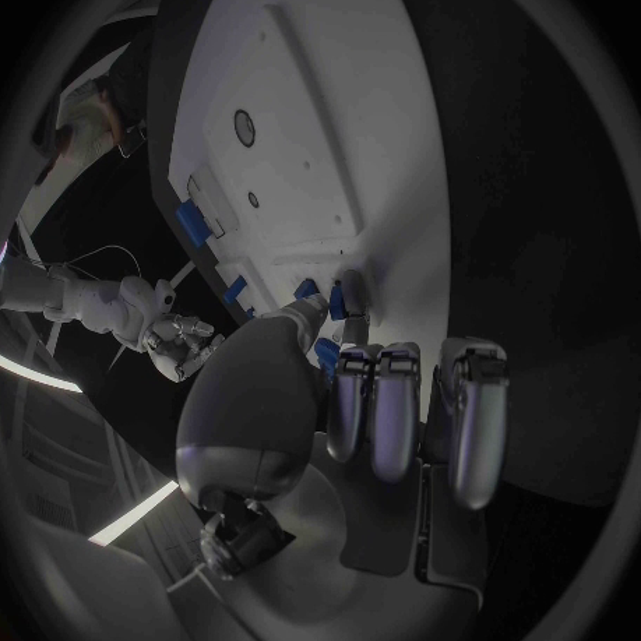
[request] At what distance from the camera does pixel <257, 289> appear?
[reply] 9.2 inches
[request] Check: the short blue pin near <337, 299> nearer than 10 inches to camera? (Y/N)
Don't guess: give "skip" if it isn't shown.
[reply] Y
